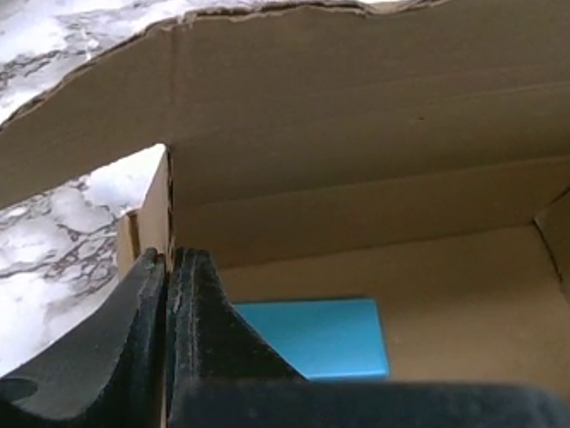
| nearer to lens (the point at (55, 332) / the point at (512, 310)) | point at (55, 332) |
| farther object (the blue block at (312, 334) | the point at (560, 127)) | blue block at (312, 334) |
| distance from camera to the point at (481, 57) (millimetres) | 150 |
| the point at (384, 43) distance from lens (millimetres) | 135 |
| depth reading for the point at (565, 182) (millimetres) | 265 |
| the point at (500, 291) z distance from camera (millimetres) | 280 |
